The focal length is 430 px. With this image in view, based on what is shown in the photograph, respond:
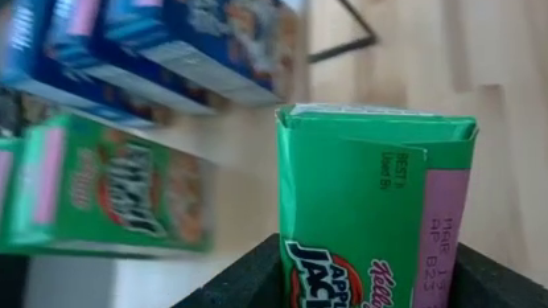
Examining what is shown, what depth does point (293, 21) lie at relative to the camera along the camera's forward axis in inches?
12.85

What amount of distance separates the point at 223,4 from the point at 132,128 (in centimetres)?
19.3

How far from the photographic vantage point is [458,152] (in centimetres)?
7.9

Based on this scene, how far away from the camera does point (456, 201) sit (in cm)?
8.0

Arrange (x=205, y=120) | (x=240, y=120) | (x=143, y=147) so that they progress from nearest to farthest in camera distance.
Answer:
(x=143, y=147) → (x=240, y=120) → (x=205, y=120)

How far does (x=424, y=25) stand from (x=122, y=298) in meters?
0.386

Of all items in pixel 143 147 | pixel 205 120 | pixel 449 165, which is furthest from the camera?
pixel 205 120

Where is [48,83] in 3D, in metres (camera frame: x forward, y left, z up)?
(0.315, 0.154, 0.048)

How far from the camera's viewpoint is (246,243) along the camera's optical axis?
0.311 meters

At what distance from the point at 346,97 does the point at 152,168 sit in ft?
0.799

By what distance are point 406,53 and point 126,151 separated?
294 mm

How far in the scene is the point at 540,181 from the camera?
329 millimetres

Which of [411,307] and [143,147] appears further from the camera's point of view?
[143,147]

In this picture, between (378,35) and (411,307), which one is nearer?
(411,307)

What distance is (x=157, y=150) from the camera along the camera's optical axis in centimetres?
30.6

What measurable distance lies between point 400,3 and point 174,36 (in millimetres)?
302

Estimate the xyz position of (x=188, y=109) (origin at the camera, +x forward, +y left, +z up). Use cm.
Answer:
(35.4, 6.7, 3.5)

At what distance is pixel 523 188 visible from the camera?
13.21 inches

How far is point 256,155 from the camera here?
326 millimetres

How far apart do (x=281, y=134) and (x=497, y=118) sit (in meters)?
0.342

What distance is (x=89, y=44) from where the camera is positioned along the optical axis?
10.59 inches

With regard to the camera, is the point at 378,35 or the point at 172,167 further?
the point at 378,35

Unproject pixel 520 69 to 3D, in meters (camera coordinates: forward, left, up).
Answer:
(0.361, -0.219, 0.076)
